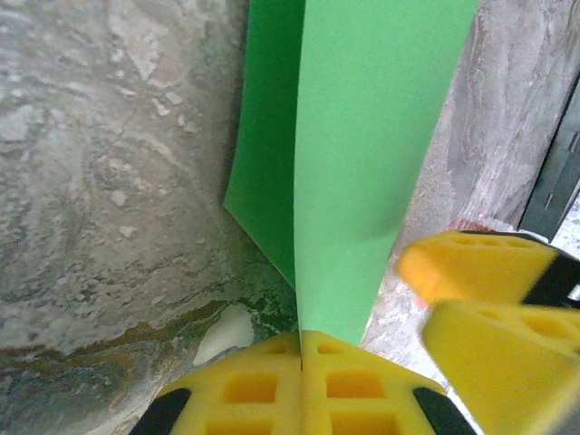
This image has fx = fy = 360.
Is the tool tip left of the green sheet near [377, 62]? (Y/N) Y
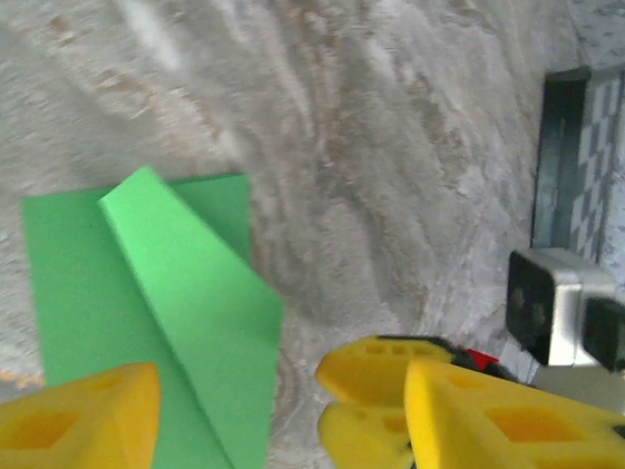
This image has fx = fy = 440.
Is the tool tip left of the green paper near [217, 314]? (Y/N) N
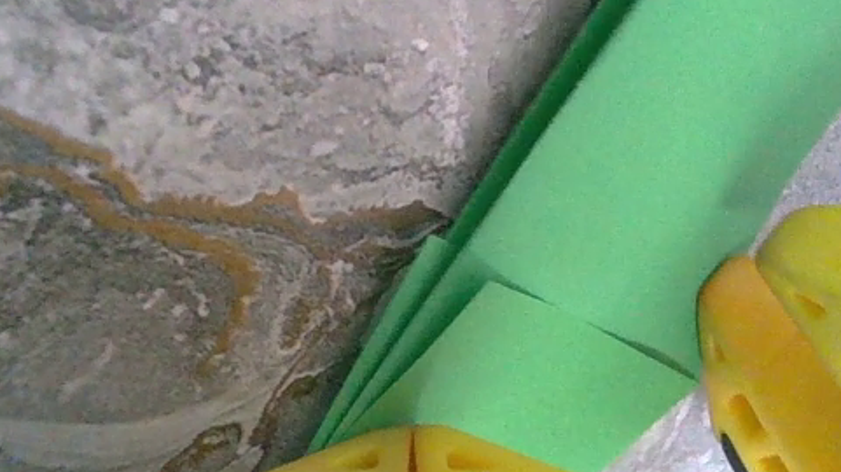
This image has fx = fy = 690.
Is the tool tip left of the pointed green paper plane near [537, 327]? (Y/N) Y
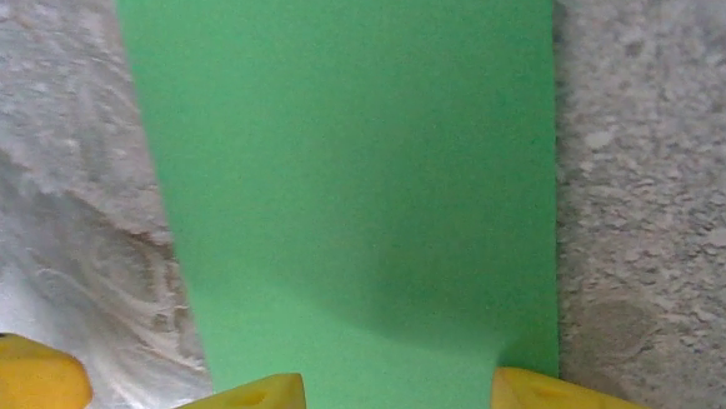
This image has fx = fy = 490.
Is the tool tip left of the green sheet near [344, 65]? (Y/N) N
